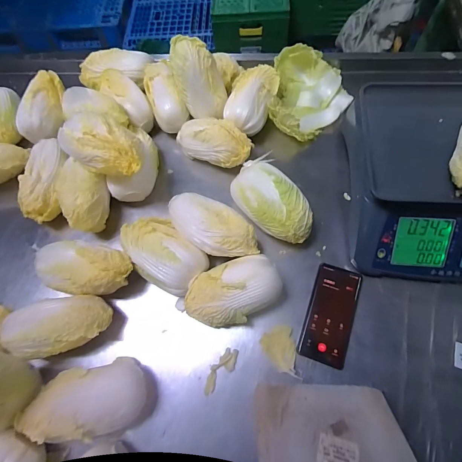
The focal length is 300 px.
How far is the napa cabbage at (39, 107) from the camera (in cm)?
68.6
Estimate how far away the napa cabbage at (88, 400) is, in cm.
45.4
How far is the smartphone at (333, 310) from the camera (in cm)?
51.6
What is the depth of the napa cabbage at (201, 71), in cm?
63.8
